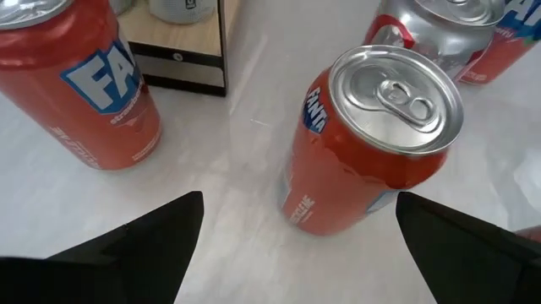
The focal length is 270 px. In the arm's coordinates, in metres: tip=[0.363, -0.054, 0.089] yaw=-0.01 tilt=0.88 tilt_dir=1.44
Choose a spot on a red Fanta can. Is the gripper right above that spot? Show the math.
Red Fanta can: at (517, 35)
Going straight down, the gripper lands at: (268, 249)
Offset right in the picture ≈ 0.204 m
Offset up in the picture ≈ 0.166 m
Picture right, in the arm's axes = (cos(yaw), sin(yaw)) = (cos(-0.01), sin(-0.01)) = (1.000, -0.010)
Picture up, in the arm's axes = (-sin(yaw), cos(yaw)) = (0.010, 1.000)
Move = offset right × picture right + offset up × picture up = 0.204 × (1.000, -0.010) + 0.166 × (0.010, 1.000) = (0.206, 0.164) m
New position = tip + move = (0.363, -0.054) + (0.206, 0.164) = (0.569, 0.110) m
Distance to move = √(0.206² + 0.164²) = 0.263 m
Lined up (within 0.02 m)? 0.263 ≥ 0.02, so no
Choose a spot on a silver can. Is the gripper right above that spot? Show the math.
Silver can: at (444, 29)
Going straight down, the gripper lands at: (268, 249)
Offset right in the picture ≈ 0.072 m
Offset up in the picture ≈ 0.084 m
Picture right, in the arm's axes = (cos(yaw), sin(yaw)) = (cos(-0.01), sin(-0.01)) = (1.000, -0.010)
Picture up, in the arm's axes = (-sin(yaw), cos(yaw)) = (0.010, 1.000)
Move = offset right × picture right + offset up × picture up = 0.072 × (1.000, -0.010) + 0.084 × (0.010, 1.000) = (0.073, 0.083) m
New position = tip + move = (0.363, -0.054) + (0.073, 0.083) = (0.436, 0.029) m
Distance to move = √(0.073² + 0.083²) = 0.111 m
Lined up (within 0.02 m)? 0.111 ≥ 0.02, so no
